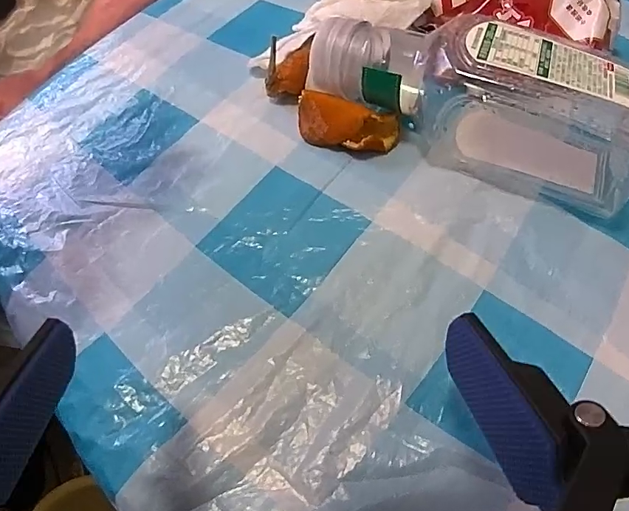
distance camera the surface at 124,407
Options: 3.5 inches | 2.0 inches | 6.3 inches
6.3 inches
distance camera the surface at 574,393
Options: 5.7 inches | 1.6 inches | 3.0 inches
5.7 inches
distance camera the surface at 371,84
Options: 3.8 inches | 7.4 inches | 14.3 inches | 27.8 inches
7.4 inches
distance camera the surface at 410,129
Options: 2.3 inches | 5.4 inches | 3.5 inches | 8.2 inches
8.2 inches
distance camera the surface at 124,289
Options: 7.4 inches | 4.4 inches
7.4 inches
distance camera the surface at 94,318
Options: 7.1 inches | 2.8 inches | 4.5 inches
7.1 inches
